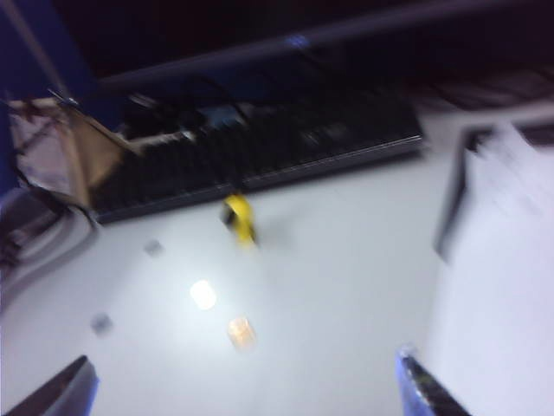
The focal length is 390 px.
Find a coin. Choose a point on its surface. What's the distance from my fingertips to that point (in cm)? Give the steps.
Where the fingertips would meet: at (245, 360), depth ≈ 9.6 cm
Coin: at (241, 333), depth ≈ 32.8 cm
Ahead = object depth − fingertip depth = 32.8 − 9.6 = 23.2 cm
Right of the fingertips ≈ -2.4 cm
Down from the fingertips ≈ 6.8 cm
Total distance = √(ahead² + right² + down²) = √(23.2² + (-2.4)² + 6.8²) = 24.3 cm
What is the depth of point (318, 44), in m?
0.435
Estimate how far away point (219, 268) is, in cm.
39.9
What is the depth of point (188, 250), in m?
0.437
